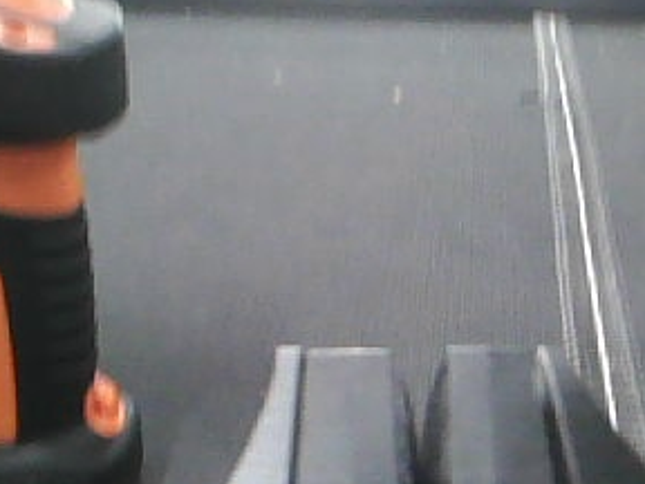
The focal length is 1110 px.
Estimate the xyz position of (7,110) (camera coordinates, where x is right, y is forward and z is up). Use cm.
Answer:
(-8.1, 29.6, 3.5)

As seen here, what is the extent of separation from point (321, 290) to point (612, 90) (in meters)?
0.326

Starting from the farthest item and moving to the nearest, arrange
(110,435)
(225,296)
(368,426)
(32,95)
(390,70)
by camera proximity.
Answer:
(390,70) > (225,296) > (110,435) > (32,95) > (368,426)

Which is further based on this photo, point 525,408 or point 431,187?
point 431,187

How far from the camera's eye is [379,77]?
29.91 inches

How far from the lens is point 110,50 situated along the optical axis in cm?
31.0

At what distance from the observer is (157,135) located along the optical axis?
0.671 meters

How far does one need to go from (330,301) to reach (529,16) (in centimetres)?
48.9

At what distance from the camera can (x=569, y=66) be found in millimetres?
772

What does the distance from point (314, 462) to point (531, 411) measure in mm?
21

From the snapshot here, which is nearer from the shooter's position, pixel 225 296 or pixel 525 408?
pixel 525 408

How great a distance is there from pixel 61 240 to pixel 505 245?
0.817 ft

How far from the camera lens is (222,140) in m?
0.660

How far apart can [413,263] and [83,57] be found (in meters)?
0.244

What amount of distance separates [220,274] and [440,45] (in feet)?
1.241

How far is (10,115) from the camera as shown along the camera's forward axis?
297mm

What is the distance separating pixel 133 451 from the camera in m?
0.365

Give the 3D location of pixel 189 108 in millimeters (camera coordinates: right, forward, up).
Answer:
(-84, 710, 85)

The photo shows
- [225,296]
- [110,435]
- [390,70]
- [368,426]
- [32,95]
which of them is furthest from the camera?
[390,70]

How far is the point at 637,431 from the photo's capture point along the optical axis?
1.293 feet

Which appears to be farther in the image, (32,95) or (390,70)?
(390,70)

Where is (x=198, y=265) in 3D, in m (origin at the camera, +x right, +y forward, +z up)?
(-0.056, 0.516, -0.010)

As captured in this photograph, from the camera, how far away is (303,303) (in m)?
0.482
